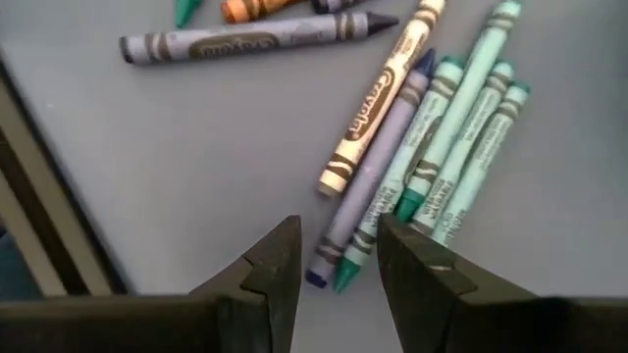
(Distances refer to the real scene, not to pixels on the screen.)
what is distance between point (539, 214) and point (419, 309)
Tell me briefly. About 79mm apart.
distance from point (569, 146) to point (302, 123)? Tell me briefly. Best guess: 105mm.
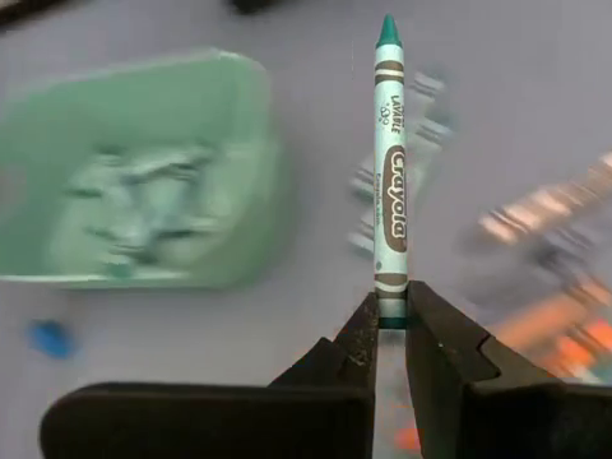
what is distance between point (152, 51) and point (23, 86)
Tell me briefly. About 115mm apart.
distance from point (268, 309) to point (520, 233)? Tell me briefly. Best guess: 119mm.
